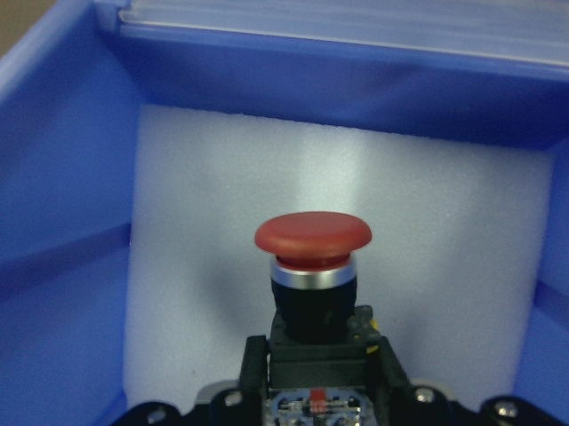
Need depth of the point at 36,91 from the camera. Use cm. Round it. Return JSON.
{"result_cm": 12}
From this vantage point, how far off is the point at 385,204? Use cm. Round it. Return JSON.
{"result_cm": 17}
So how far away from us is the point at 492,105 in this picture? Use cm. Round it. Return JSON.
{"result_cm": 14}
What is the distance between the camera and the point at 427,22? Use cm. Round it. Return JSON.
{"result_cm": 14}
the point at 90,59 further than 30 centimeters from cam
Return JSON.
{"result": false}
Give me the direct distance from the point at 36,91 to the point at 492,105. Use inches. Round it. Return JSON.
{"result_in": 6}
